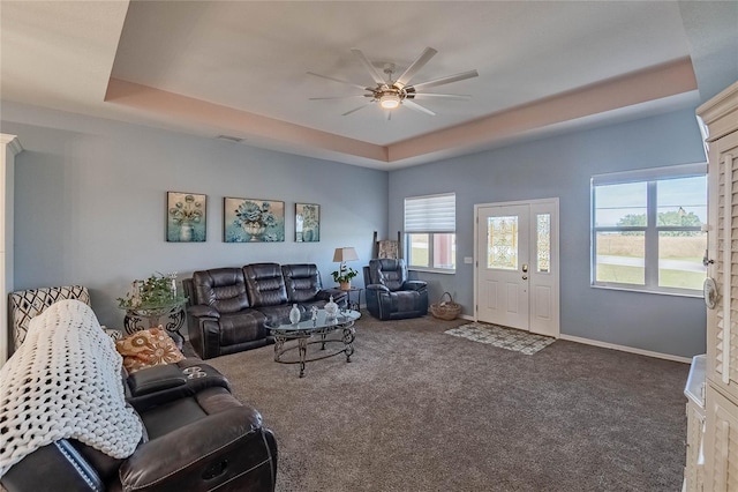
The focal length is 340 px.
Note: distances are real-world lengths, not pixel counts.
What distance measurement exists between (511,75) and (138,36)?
362 cm

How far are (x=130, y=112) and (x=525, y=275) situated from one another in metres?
5.89

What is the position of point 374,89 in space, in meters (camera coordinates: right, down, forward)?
(0.05, -1.58, 3.42)

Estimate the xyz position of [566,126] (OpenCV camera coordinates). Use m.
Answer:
(2.66, -1.61, 4.57)

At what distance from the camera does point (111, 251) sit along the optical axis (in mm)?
4367

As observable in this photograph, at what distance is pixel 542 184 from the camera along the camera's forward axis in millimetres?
5234

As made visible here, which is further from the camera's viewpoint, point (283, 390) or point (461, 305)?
point (461, 305)

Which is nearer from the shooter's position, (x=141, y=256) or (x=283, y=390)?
(x=283, y=390)

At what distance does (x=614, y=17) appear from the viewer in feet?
8.86

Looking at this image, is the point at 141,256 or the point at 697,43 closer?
the point at 697,43

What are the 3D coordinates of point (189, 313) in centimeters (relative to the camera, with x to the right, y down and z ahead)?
(-234, 88, 443)

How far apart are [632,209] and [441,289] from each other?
129 inches

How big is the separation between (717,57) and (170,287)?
16.9ft

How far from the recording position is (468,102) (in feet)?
14.6

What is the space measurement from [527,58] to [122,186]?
502 centimetres

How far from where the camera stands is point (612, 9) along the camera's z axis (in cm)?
260

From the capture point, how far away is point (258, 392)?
10.6ft

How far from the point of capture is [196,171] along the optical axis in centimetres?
504

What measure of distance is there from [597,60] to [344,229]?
473 centimetres

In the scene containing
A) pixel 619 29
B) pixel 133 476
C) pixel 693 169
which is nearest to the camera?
pixel 133 476

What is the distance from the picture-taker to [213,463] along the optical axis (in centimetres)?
143

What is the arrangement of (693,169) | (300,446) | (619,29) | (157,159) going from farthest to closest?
(157,159) → (693,169) → (619,29) → (300,446)

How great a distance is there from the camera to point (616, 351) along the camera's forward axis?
14.6 feet
